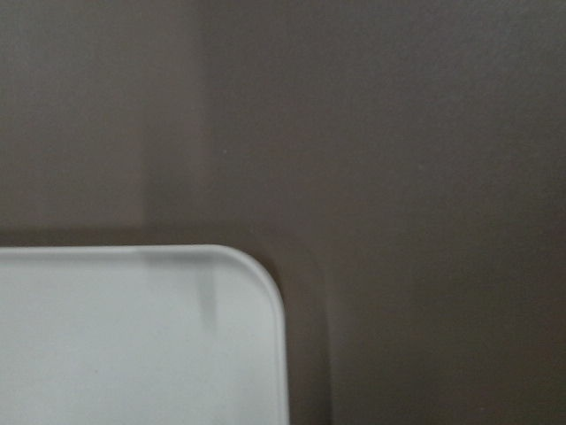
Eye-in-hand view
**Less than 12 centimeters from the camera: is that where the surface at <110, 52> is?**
No

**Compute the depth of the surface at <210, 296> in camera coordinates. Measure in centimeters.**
20.9

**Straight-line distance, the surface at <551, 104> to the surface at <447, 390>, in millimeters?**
125

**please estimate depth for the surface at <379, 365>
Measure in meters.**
0.185

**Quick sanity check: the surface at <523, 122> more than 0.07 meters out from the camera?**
Yes

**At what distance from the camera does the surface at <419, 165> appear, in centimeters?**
17.6

